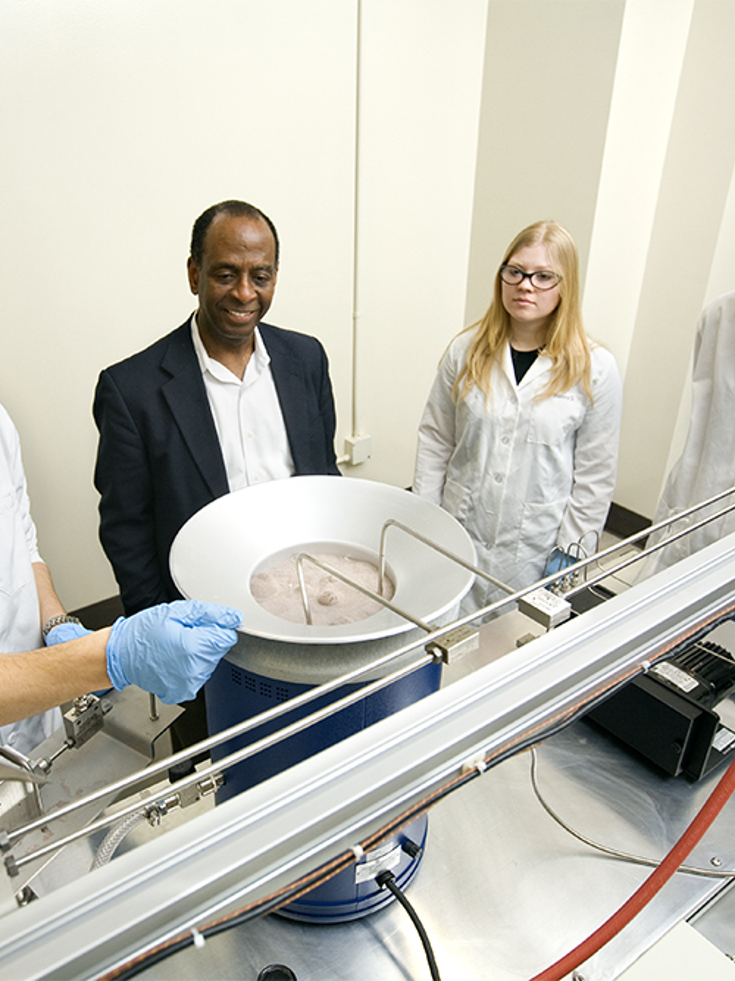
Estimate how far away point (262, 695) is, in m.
0.842
